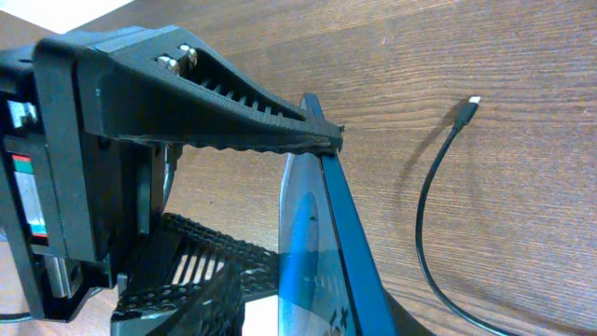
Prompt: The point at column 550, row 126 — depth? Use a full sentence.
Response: The depth of the point at column 550, row 126 is 21.0 centimetres.

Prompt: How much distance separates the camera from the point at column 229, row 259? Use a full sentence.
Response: Along the camera's viewing axis, the point at column 229, row 259 is 15.7 centimetres out.

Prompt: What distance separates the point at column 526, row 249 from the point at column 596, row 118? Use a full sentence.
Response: The point at column 526, row 249 and the point at column 596, row 118 sit about 9.8 centimetres from each other.

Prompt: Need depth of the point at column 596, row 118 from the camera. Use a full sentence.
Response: In camera coordinates, the point at column 596, row 118 has a depth of 19.8 centimetres.

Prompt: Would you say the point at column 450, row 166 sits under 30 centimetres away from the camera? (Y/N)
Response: Y

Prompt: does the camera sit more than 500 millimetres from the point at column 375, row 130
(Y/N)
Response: N

